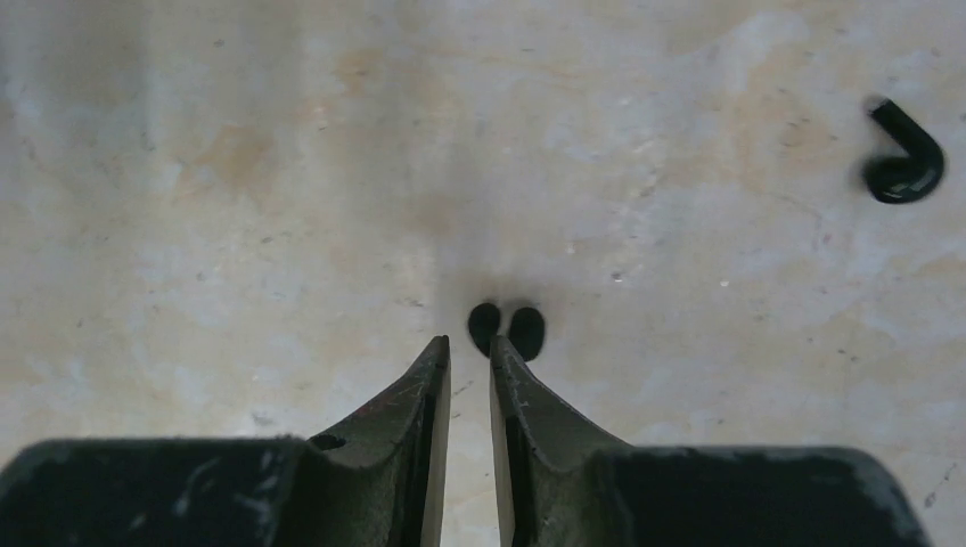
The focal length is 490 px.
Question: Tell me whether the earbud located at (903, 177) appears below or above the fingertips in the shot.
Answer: above

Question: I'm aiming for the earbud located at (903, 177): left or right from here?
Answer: right

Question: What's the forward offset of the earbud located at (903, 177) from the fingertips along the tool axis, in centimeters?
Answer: 3.3

